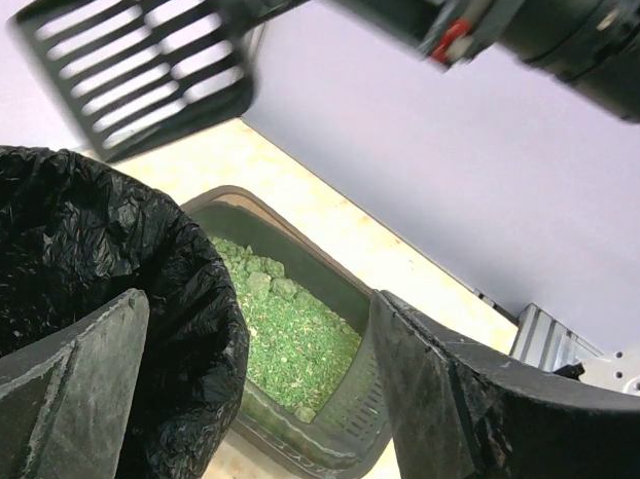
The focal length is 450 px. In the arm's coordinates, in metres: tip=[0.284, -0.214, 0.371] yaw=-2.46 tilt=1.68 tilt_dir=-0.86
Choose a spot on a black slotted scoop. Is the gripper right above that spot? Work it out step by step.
Black slotted scoop: at (139, 56)
Where the gripper would land: (211, 412)
Error right in the picture ~ -0.072 m
Error up in the picture ~ 0.161 m
Picture right, in the arm's axes = (cos(yaw), sin(yaw)) = (cos(-2.46), sin(-2.46)) = (-0.777, -0.630)
Picture up, in the arm's axes = (-sin(yaw), cos(yaw)) = (0.630, -0.777)
Move = error right * picture right + error up * picture up = -0.072 * (-0.777, -0.630) + 0.161 * (0.630, -0.777) = (0.157, -0.080) m
Goal = tip + move = (0.284, -0.214) + (0.157, -0.080) = (0.441, -0.294) m
Distance to move = sqrt(0.157**2 + (-0.080)**2) = 0.176 m
Lined up (within 0.02 m)? 0.176 >= 0.02, so no
